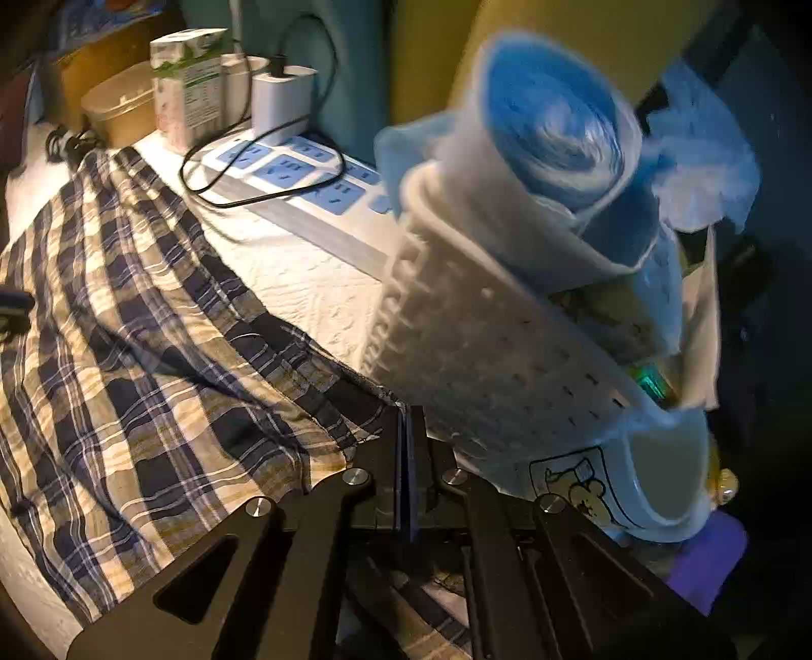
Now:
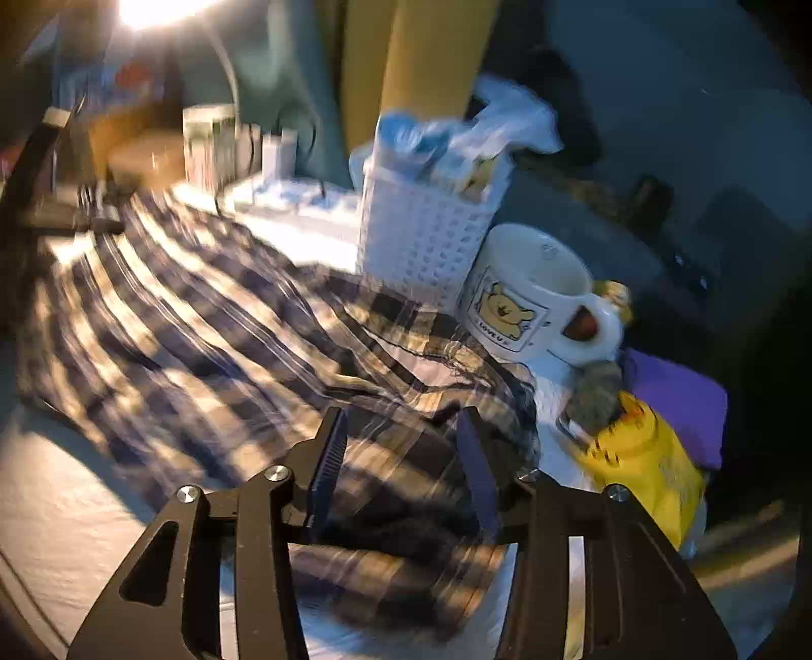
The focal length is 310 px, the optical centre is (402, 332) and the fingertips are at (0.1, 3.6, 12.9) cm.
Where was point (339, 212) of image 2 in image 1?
[358, 213]
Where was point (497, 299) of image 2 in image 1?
[586, 495]
